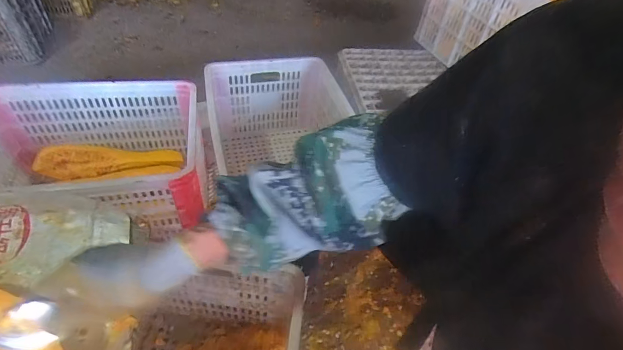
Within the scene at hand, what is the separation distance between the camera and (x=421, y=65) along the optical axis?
3.750 ft

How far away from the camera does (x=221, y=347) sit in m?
0.75

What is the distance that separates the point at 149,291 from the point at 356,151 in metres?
0.23

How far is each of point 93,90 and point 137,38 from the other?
0.67m

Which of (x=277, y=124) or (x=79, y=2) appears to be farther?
(x=79, y=2)

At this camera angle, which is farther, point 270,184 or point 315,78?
point 315,78

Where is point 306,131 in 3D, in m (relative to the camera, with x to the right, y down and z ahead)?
(-0.017, -0.156, 1.254)

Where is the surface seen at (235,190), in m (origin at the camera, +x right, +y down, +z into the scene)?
(-0.076, 0.016, 0.349)

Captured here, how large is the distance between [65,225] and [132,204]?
0.761 feet

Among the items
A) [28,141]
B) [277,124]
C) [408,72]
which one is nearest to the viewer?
[28,141]

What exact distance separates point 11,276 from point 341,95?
797 millimetres

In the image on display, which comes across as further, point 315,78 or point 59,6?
point 59,6

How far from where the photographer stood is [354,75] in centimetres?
105.5

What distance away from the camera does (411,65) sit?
1144 mm

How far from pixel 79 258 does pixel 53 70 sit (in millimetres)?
1319

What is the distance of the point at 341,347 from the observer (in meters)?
0.79

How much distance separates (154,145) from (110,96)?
20.0 centimetres

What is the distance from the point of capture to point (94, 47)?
4.404ft

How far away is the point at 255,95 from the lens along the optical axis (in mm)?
1108

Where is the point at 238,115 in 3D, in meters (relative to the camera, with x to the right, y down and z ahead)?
(-0.237, -0.195, 1.146)

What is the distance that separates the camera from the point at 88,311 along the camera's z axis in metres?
0.31

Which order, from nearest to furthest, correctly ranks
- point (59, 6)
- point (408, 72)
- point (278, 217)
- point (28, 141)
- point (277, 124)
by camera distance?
point (278, 217), point (28, 141), point (408, 72), point (277, 124), point (59, 6)

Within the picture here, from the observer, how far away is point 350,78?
104.6cm
